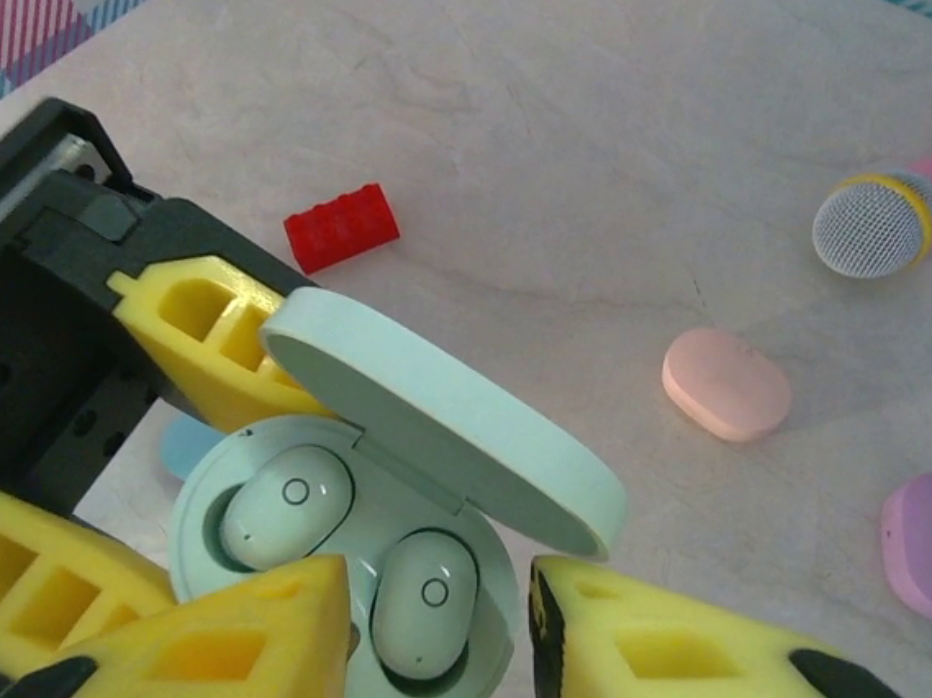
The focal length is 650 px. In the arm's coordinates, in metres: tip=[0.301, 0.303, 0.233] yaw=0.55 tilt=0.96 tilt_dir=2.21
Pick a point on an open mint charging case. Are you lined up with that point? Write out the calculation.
Open mint charging case: pixel (194, 531)
Spot straight below the gripper: (441, 593)
Offset right in the picture ≈ -0.038 m
Offset up in the picture ≈ 0.009 m
Picture right, in the arm's axes = (cos(yaw), sin(yaw)) = (cos(0.55), sin(0.55)) = (0.853, 0.523)
Picture up, in the arm's axes = (-sin(yaw), cos(yaw)) = (-0.523, 0.853)
Move = offset right × picture right + offset up × picture up = -0.038 × (0.853, 0.523) + 0.009 × (-0.523, 0.853) = (-0.037, -0.012) m
Goal = tip + move = (0.301, 0.303) + (-0.037, -0.012) = (0.264, 0.291) m
Distance to move = √((-0.037)² + (-0.012)²) = 0.039 m
Lined up (within 0.02 m)? 0.039 ≥ 0.02, so no
